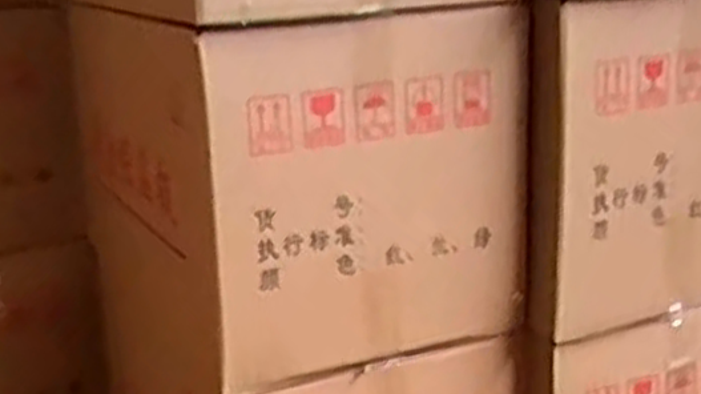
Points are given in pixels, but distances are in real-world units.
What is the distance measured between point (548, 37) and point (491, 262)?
0.274m

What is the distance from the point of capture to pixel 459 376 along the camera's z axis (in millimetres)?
1225

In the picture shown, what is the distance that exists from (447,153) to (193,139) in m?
0.292

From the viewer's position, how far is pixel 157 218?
47.82 inches

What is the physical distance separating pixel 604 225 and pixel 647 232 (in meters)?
0.057

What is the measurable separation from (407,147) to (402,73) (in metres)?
0.088

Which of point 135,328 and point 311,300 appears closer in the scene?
point 311,300

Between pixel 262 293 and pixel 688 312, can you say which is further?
pixel 688 312

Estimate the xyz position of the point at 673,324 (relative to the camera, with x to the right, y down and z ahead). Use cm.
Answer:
(41.2, 16.2, 130.9)

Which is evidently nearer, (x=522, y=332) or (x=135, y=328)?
(x=522, y=332)

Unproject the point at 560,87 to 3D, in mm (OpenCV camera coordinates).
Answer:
(238, -124, 1156)

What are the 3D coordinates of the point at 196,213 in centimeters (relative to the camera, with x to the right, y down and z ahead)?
(-16.9, 1.8, 109.0)

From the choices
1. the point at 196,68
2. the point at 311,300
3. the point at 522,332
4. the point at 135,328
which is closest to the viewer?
the point at 196,68

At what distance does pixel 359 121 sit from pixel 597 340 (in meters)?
0.419

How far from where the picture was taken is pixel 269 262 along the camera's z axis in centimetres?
107.1

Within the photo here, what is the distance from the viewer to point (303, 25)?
1.008m

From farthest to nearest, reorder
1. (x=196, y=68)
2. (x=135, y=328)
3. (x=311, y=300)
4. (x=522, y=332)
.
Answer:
(x=135, y=328) → (x=522, y=332) → (x=311, y=300) → (x=196, y=68)

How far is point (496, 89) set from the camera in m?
1.141

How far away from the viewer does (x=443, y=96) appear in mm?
1110

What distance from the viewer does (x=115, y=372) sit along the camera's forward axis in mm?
1586

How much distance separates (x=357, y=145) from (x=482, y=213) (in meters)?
0.196

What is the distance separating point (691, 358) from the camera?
132.8cm

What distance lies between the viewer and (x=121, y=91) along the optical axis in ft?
4.136
